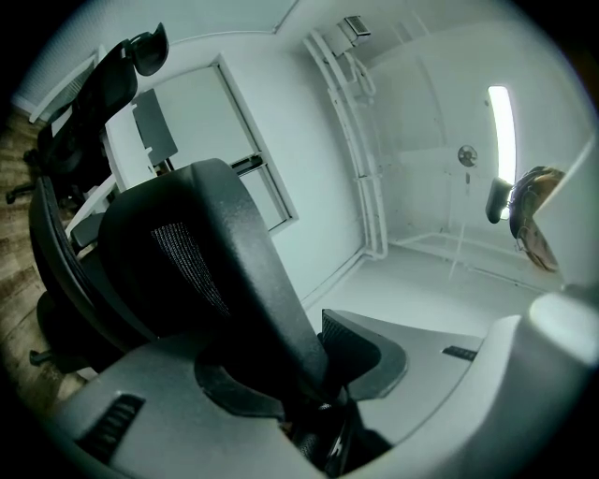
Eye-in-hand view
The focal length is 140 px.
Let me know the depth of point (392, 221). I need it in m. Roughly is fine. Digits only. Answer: 2.4
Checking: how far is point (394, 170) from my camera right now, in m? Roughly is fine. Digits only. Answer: 1.8
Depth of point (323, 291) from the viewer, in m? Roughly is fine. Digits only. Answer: 2.0
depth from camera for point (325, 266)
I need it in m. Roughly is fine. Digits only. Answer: 2.0
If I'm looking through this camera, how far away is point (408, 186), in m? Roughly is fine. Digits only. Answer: 1.8
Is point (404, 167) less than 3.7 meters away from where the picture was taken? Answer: yes
